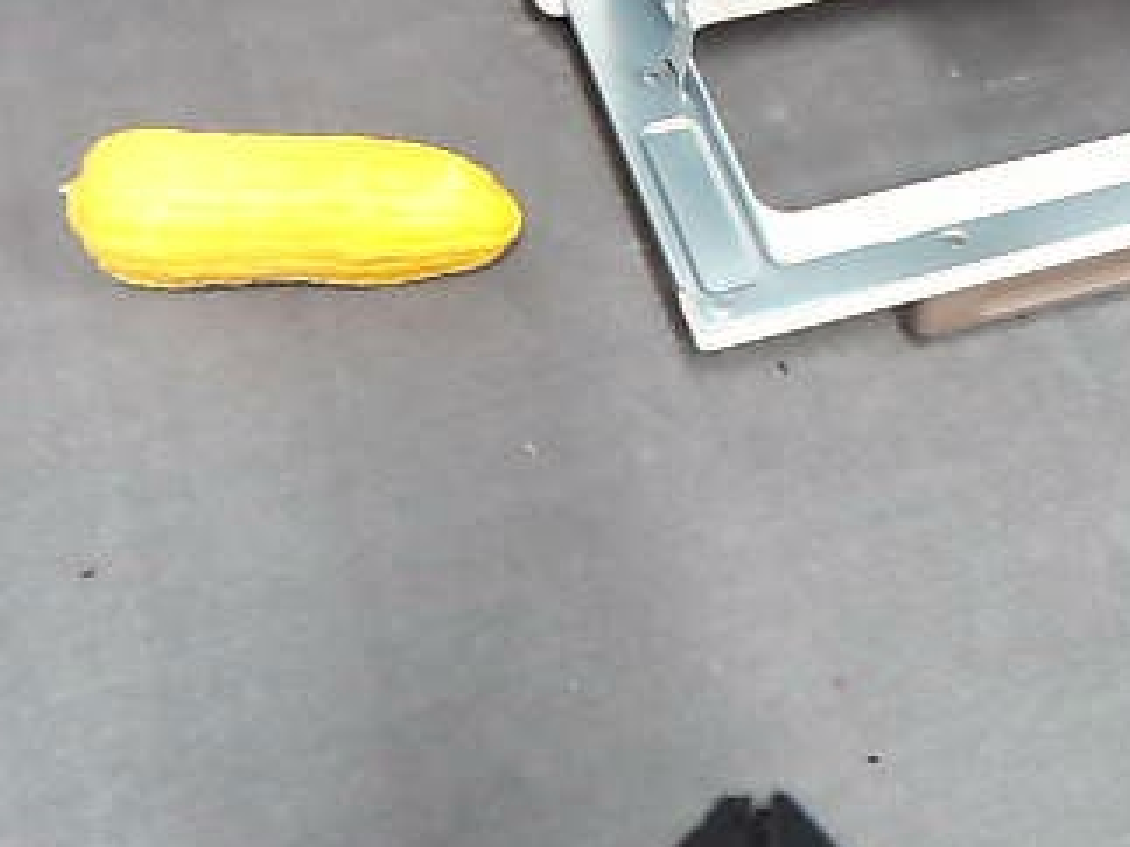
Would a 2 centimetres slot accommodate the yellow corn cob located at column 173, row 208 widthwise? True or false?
False.

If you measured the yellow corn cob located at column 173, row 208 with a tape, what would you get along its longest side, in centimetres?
It measures roughly 13.5 centimetres.

